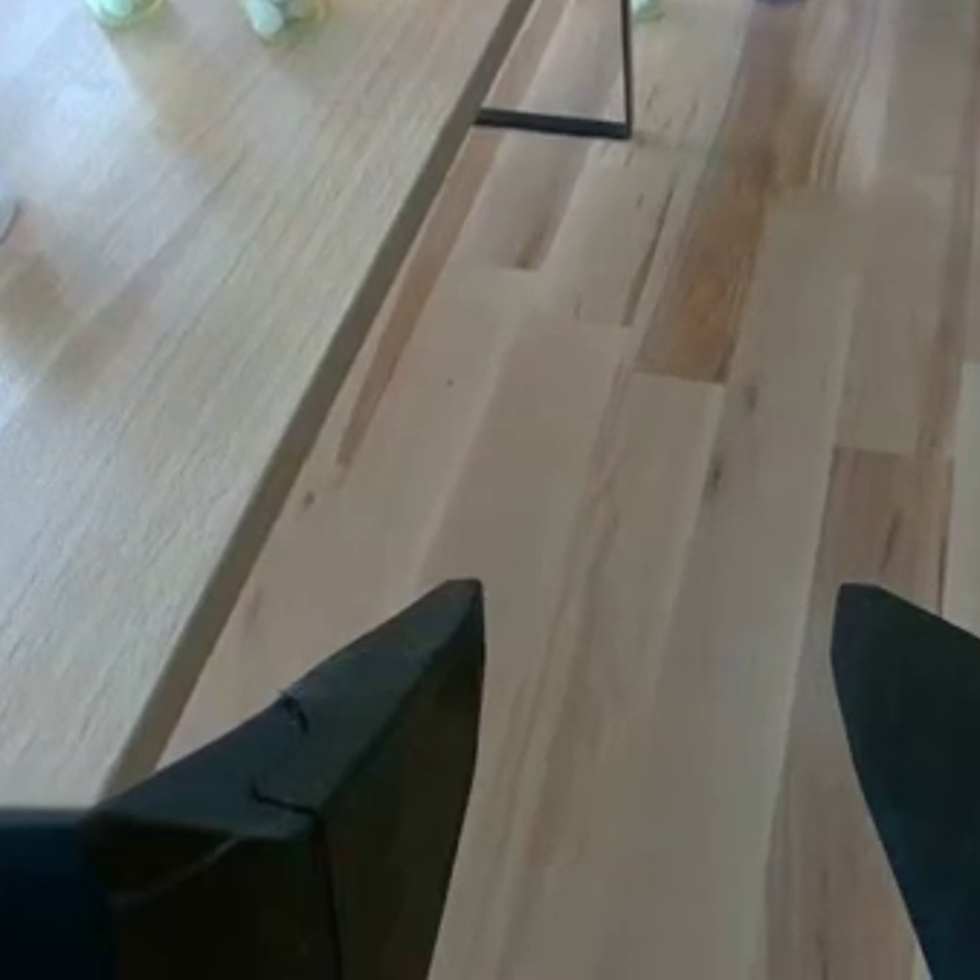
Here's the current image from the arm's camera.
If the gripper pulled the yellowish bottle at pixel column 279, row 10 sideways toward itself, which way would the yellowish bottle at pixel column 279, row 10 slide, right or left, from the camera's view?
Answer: right
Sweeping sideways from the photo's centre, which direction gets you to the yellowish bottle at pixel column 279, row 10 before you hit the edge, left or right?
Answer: left
